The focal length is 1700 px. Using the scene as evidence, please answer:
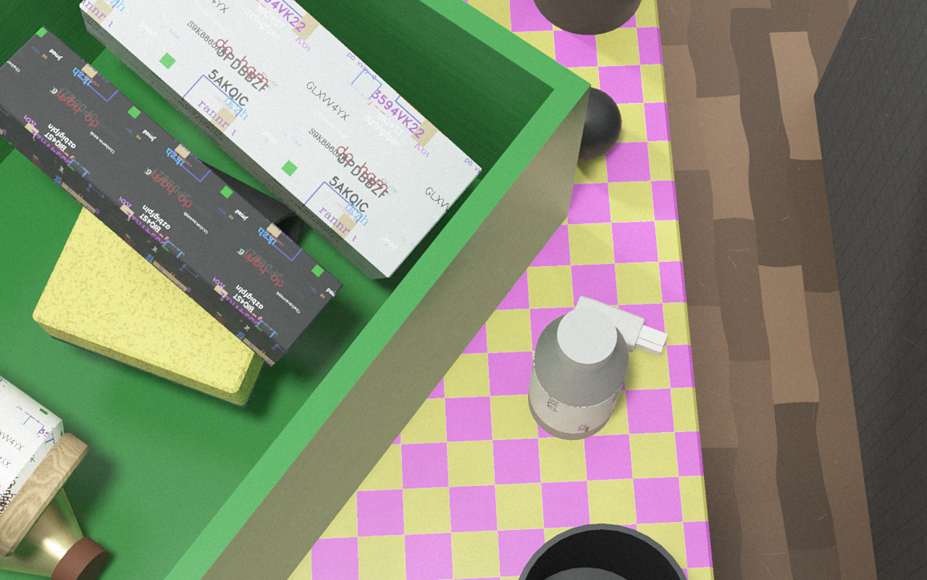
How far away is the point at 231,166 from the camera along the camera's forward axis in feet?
3.285

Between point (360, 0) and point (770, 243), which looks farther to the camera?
point (770, 243)

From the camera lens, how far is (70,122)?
81.0cm

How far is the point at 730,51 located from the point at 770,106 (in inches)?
2.91

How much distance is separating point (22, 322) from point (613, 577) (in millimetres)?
362

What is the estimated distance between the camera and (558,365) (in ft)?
2.845

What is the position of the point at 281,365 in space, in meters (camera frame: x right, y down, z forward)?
(-0.103, 0.042, 0.960)

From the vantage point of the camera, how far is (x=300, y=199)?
2.807 ft

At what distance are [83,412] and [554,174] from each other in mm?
296

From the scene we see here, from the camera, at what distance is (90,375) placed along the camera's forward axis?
95.6 cm

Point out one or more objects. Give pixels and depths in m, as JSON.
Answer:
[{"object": "bottle", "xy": [577, 374], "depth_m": 0.864}]

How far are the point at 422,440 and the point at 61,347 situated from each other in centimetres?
21.1

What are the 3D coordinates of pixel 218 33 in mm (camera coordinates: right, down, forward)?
(-123, -128, 850)

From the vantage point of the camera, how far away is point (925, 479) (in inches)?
56.34

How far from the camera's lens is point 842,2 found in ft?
5.930

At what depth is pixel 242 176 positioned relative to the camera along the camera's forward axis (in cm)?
99.9

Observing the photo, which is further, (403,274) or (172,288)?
(403,274)

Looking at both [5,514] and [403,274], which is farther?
[403,274]
